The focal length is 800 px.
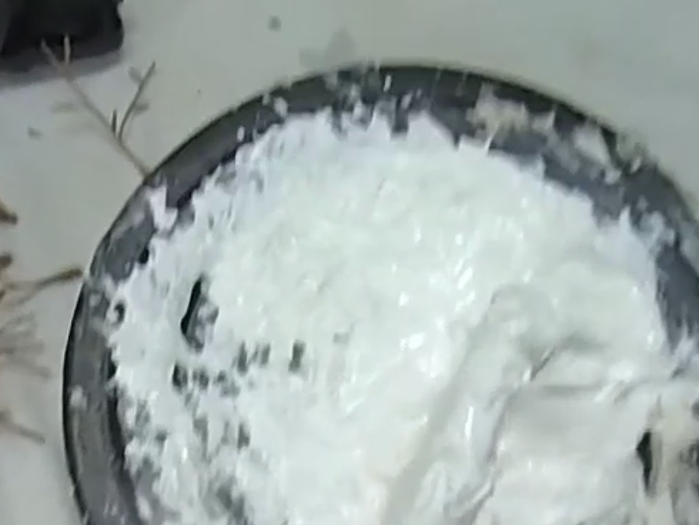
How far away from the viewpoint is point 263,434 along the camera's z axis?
12.62 inches

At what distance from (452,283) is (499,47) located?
0.154 metres

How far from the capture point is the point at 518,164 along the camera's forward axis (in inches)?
13.73

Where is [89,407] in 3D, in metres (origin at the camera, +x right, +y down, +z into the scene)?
(-0.102, 0.057, 0.305)

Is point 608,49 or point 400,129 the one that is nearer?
point 400,129

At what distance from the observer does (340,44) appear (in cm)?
41.0

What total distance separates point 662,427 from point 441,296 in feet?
0.317

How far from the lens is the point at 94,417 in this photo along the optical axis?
0.305 meters

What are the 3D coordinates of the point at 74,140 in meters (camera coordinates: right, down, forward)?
(-0.133, -0.059, 0.378)

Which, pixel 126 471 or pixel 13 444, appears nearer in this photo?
pixel 126 471

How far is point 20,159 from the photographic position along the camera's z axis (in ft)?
1.219

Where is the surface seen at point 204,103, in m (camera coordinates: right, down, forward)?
(-0.072, -0.079, 0.392)

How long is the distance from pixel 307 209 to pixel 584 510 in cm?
15.9

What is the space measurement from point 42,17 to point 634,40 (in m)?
0.306

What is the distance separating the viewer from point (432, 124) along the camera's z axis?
1.153ft

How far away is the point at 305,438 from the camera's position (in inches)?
12.61

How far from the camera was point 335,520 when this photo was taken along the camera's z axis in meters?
0.312

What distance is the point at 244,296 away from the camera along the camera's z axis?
33.2 cm

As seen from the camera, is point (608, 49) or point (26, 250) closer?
point (26, 250)

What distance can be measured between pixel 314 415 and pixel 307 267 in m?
0.061

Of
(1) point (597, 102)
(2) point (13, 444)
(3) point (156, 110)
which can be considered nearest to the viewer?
(2) point (13, 444)

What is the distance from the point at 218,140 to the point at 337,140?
0.051m

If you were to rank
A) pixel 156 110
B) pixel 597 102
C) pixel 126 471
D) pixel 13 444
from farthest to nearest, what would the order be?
pixel 597 102, pixel 156 110, pixel 13 444, pixel 126 471
